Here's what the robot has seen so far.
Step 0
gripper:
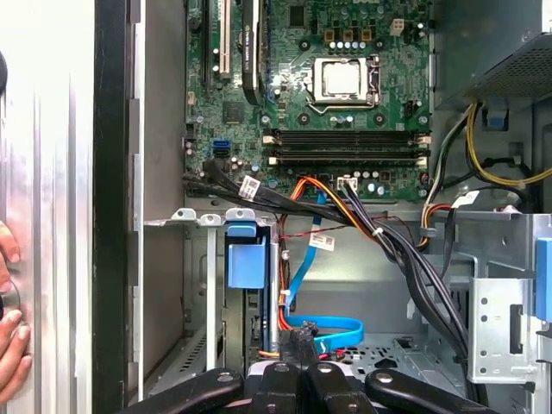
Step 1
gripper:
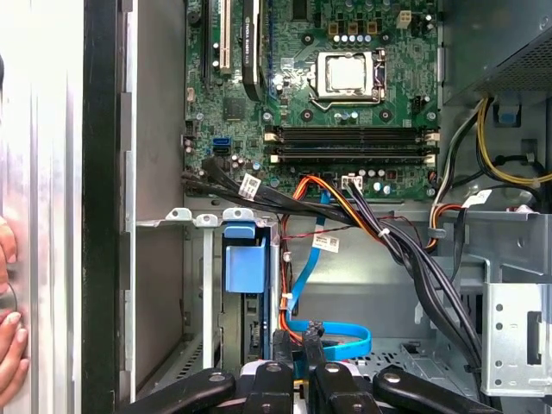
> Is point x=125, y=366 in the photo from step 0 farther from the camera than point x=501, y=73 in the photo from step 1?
Nope.
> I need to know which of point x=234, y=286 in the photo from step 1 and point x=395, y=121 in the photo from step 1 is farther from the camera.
point x=395, y=121 in the photo from step 1
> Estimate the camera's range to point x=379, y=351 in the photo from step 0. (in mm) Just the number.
337
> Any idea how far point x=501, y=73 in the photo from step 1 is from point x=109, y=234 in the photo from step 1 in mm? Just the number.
295
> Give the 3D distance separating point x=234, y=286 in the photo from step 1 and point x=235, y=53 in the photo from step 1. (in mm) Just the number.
242
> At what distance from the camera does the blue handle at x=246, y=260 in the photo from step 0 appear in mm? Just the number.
206
